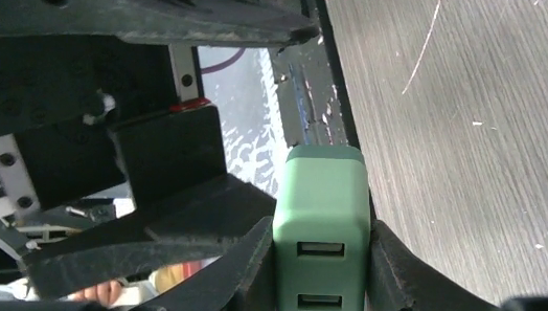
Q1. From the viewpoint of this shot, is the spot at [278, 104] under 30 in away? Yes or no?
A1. yes

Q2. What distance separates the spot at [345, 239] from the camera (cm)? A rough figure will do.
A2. ~11 cm

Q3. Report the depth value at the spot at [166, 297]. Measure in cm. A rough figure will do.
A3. ~9 cm

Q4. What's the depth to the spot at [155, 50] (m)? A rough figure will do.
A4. ~0.21 m

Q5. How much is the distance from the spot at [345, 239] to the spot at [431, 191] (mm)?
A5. ~196 mm

